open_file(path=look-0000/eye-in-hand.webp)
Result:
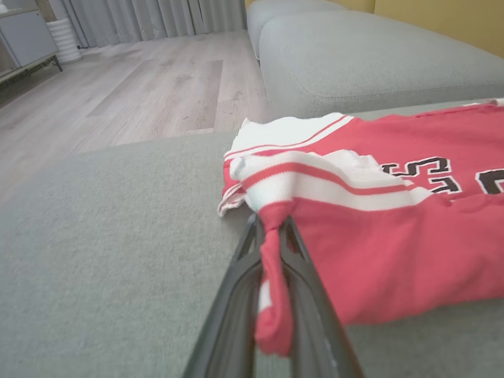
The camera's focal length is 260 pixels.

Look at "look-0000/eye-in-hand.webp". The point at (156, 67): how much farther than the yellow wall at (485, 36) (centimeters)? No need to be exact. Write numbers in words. One hundred forty-three centimetres.
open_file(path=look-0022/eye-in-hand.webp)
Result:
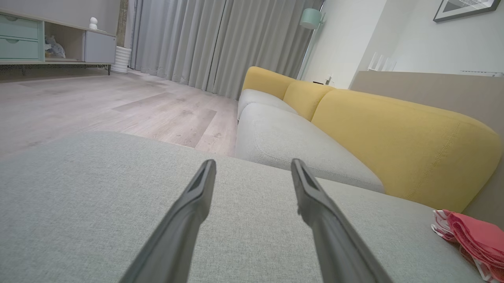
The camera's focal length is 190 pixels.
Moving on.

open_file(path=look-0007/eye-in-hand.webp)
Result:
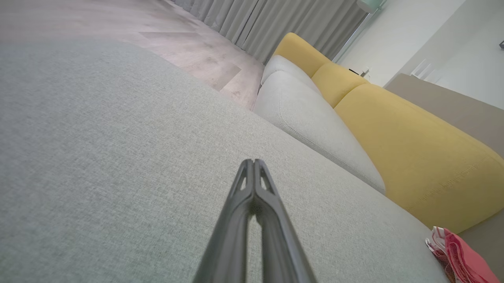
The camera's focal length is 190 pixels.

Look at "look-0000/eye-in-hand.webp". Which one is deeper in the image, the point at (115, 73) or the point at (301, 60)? The point at (115, 73).
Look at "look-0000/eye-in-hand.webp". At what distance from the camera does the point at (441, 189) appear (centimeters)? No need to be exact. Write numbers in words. Nineteen centimetres.
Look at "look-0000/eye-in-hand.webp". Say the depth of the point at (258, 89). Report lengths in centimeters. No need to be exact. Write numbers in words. One hundred fifty-two centimetres.
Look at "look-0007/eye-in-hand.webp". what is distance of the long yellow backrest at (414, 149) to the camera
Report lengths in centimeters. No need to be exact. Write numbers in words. Seventy-nine centimetres.
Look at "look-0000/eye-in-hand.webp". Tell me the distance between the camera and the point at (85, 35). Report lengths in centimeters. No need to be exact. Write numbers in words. Three hundred nine centimetres.
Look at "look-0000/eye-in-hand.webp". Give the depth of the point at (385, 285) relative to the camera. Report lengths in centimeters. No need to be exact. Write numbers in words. Eleven centimetres.
